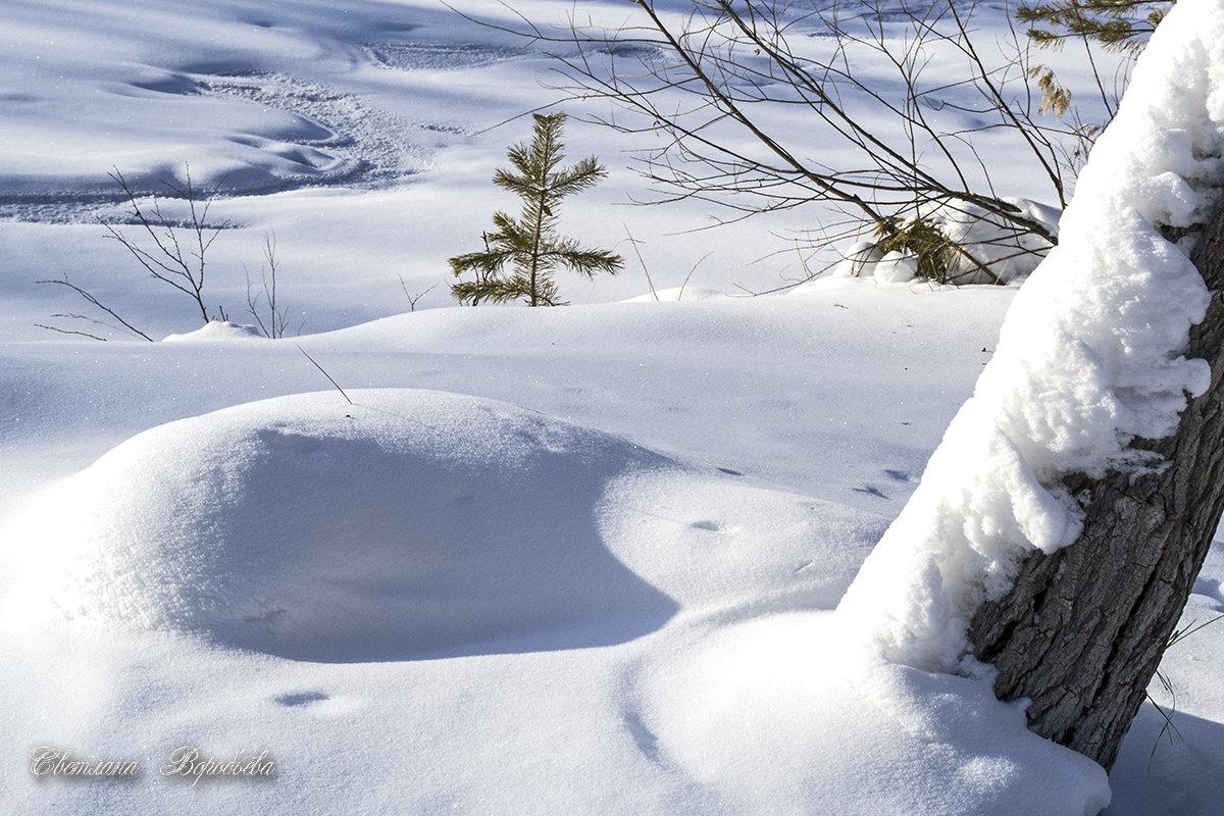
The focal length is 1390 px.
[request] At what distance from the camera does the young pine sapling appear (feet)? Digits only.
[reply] 13.3
